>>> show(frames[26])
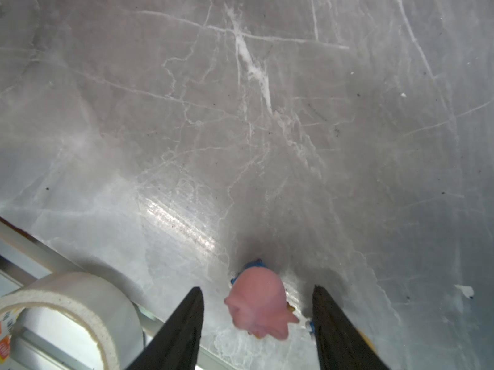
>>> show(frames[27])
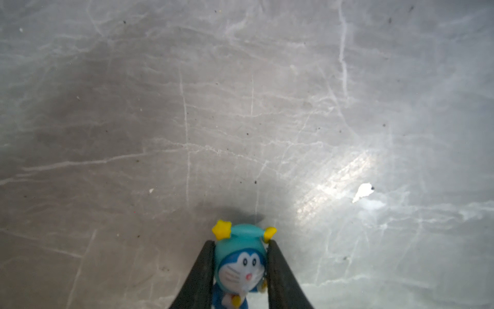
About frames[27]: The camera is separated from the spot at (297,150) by 10.2 cm.
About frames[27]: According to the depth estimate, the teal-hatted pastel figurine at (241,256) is 8.1 cm from the camera.
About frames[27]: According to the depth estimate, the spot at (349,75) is 9.7 cm from the camera.
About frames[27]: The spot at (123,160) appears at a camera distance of 10.9 cm.
